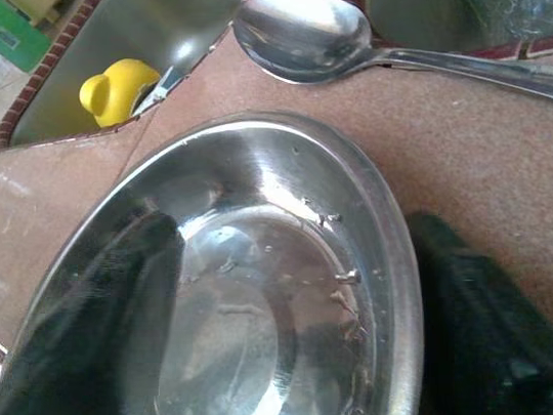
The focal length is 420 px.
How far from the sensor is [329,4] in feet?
0.536

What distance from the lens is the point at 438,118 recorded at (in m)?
0.123

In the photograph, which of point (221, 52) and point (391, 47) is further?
point (221, 52)

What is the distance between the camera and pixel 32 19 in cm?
57.6

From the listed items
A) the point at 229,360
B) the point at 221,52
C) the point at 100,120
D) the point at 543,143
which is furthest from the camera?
the point at 100,120

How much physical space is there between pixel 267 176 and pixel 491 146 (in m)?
0.065

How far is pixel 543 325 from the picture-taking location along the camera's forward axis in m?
0.064

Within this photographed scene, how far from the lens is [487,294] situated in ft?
0.236

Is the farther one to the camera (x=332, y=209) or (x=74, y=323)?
(x=332, y=209)

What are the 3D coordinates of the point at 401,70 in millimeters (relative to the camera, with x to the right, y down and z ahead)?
(42, -46, 140)

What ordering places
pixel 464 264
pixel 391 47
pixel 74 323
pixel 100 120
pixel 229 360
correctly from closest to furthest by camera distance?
pixel 74 323 → pixel 464 264 → pixel 229 360 → pixel 391 47 → pixel 100 120

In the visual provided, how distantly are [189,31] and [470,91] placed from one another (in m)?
0.569

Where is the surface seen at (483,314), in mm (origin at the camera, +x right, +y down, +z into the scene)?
(34, 18, 69)

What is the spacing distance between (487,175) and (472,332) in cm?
5.1

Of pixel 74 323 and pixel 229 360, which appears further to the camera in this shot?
pixel 229 360

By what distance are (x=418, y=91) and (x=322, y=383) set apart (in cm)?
9.2

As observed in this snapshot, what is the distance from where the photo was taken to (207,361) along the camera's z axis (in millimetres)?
133

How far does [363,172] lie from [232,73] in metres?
0.135

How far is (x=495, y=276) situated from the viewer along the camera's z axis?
0.251ft

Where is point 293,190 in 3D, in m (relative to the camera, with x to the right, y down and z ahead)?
(0.005, -0.006, 0.132)

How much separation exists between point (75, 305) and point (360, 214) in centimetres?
6.4

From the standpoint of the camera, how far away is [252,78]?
0.197m

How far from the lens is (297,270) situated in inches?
5.10
